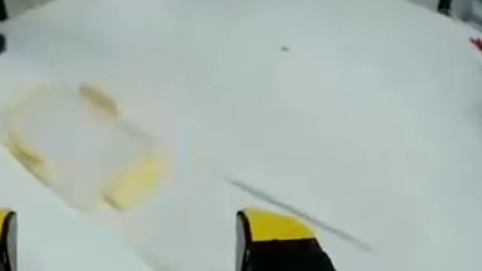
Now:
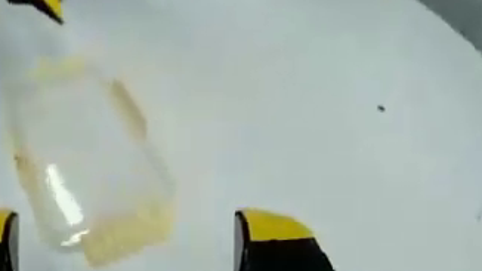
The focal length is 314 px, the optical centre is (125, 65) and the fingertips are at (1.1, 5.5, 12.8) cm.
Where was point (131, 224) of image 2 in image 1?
[134, 177]
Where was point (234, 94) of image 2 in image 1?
[172, 73]
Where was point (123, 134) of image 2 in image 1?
[101, 120]
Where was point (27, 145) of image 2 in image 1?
[27, 152]
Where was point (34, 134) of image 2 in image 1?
[31, 139]
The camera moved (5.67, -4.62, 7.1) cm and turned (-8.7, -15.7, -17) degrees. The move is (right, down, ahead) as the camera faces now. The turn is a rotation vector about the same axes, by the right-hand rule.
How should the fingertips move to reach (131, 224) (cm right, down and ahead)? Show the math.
Match in image 1: (134, 177)
Lens distortion: too large to triangulate
Depth ≈ 20.5 cm
Right of the camera ≈ 0.4 cm
Down from the camera ≈ 11.4 cm
Offset = (right, down, depth) − fingertips = (0.4, 11.4, 20.5) − (1.1, 5.5, 12.8) = (-0.7, 5.9, 7.7) cm
Between the fingers? no
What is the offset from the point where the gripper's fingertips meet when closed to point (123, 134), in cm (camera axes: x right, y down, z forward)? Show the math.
Match in image 1: (101, 120)
Lens distortion: small
Corrected for the turn = (101, 120) rotated by (8.7, 15.7, 17) degrees = (178, 76)
Disparity in y = 76 − 134 = -58 px
Pixels from centre = 76 − 65 = 11 px
Depth = (focal length × move down − pixels from centre × move ahead) ÷ disparity = (314 × (-4.62) − 11 × 7.1) ÷ (-58) = (-1450.68 − 78.1) ÷ (-58) = -1528.78 ÷ (-58) = 26.4 cm
Right of the camera = (x − centre x) × depth ÷ focal length = (123 − 125) × 26.4 ÷ 314 = -0.2 cm
Down from the camera = (y − centre y) × depth ÷ focal length = (134 − 65) × 26.4 ÷ 314 = 5.8 cm
Offset = (right, down, depth) − fingertips = (-0.2, 5.8, 26.4) − (1.1, 5.5, 12.8) = (-1.3, 0.3, 13.6) cm
Between the fingers? no
